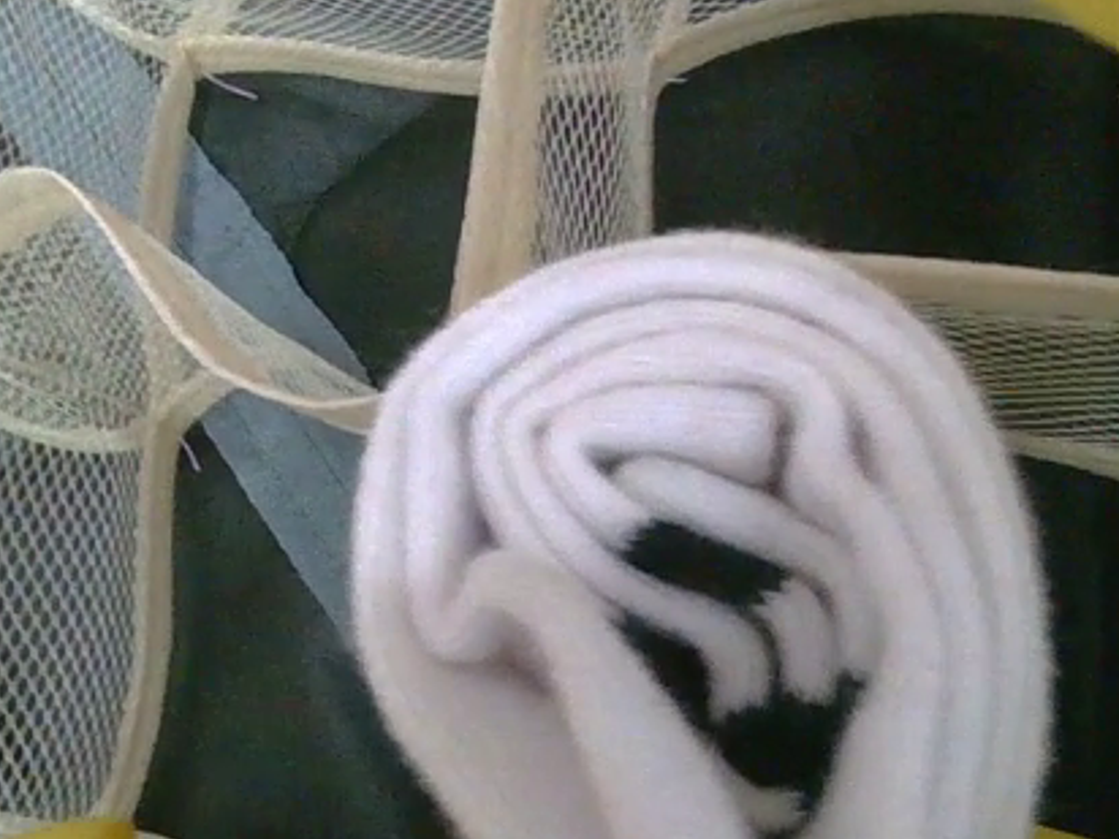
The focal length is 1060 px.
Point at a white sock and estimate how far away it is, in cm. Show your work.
Pixel: (702, 595)
Edges: (373, 680), (1047, 680)
Span in the image = 1047 - 373 = 674 px
Physical span: about 4.1 cm
Depth = focal length * physical span / span in the image = 1060 * 4.1 / 674 = 6.4 cm
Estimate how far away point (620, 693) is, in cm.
6.0
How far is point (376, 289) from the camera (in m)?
0.171
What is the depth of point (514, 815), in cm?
6.2
